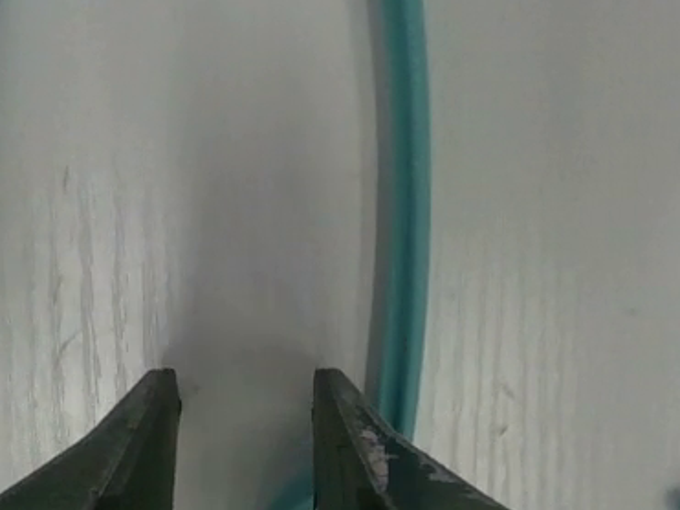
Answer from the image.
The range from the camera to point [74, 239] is 0.142 meters.
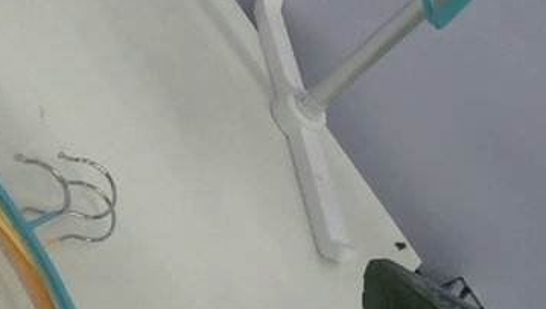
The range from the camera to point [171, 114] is 0.621 meters.
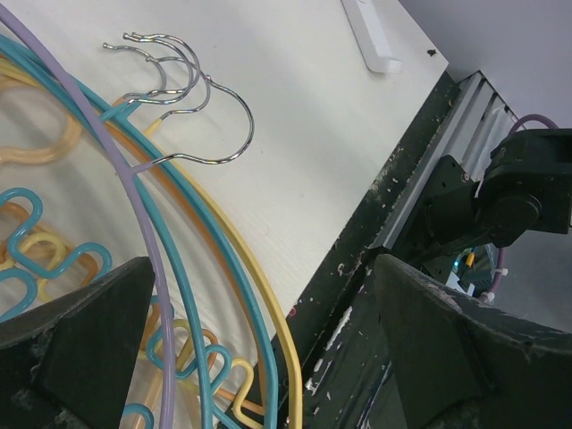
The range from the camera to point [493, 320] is 0.085 meters.
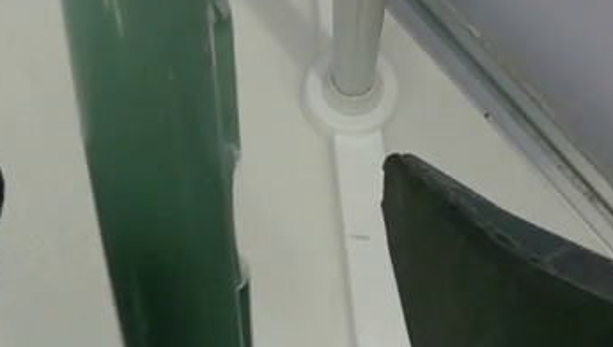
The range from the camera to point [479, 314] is 0.105 meters.
